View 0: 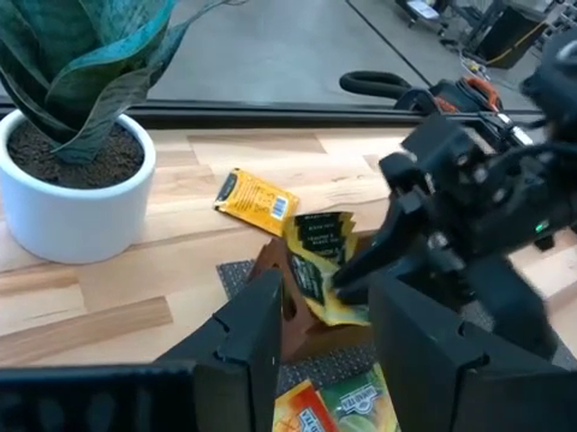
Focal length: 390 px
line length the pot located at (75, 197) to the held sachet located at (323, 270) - 0.17 metres
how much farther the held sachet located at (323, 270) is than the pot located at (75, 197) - 0.06 metres
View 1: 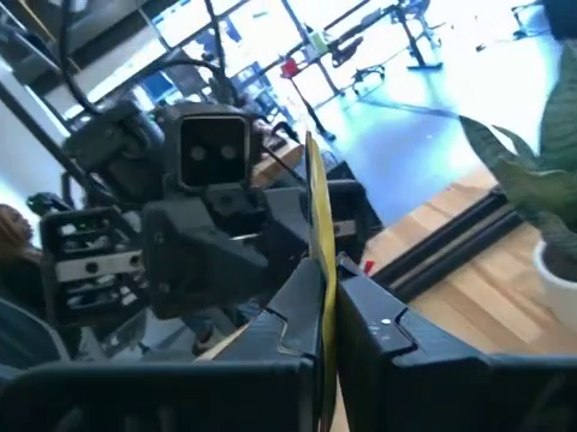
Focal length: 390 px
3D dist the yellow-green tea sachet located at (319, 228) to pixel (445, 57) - 4.67 metres
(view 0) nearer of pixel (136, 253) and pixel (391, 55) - pixel (136, 253)
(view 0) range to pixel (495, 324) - 0.19 metres
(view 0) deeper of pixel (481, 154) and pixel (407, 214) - pixel (407, 214)
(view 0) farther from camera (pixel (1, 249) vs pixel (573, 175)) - pixel (1, 249)
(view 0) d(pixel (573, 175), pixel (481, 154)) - 0.07 metres
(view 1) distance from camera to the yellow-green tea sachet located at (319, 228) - 0.10 metres
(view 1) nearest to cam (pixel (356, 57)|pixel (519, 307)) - pixel (519, 307)
